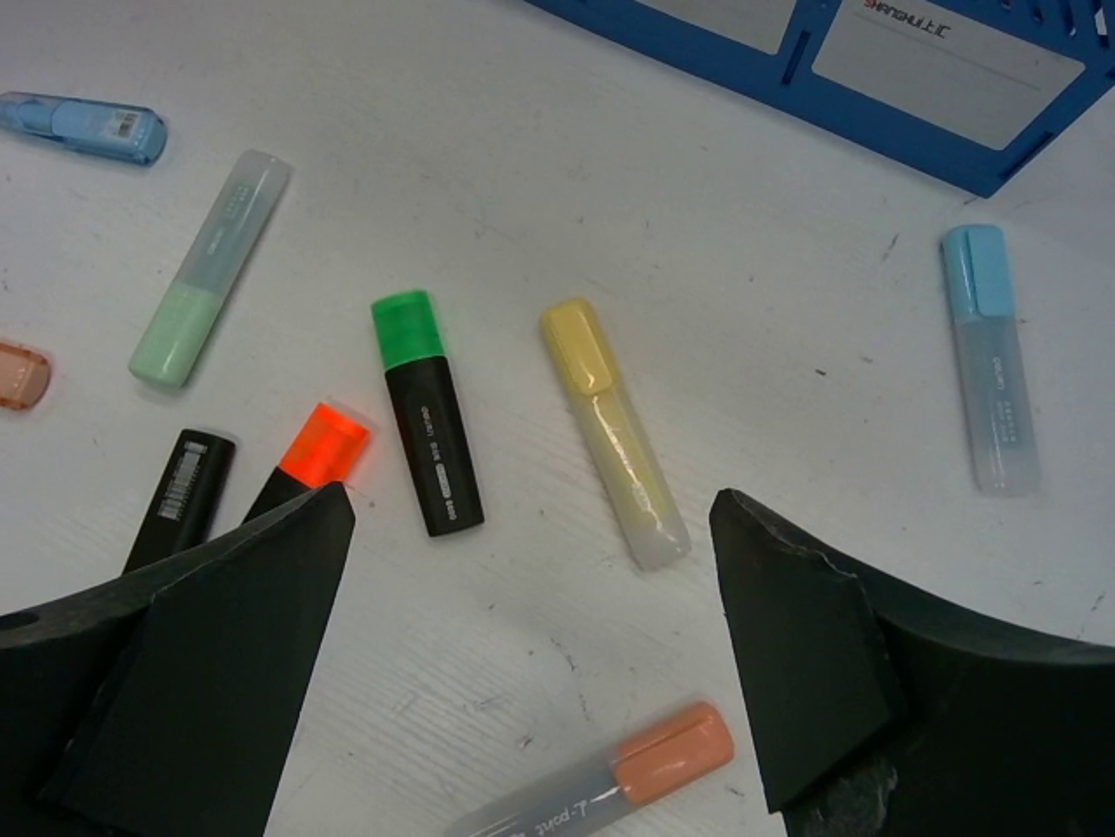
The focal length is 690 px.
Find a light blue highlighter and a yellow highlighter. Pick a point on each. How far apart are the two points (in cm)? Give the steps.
Light blue highlighter: pixel (993, 358), depth ~ 28.1 cm
Yellow highlighter: pixel (608, 433), depth ~ 28.0 cm
Gap across the image ~ 16.3 cm
Depth gap = 28.1 - 28.0 = 0.1 cm
Straight-line distance = sqrt(gap across the image**2 + depth gap**2) = sqrt(16.3**2 + 0.1**2) = 16.3 cm
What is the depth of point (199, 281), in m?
0.300
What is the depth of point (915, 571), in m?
0.277
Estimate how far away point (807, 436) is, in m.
0.290
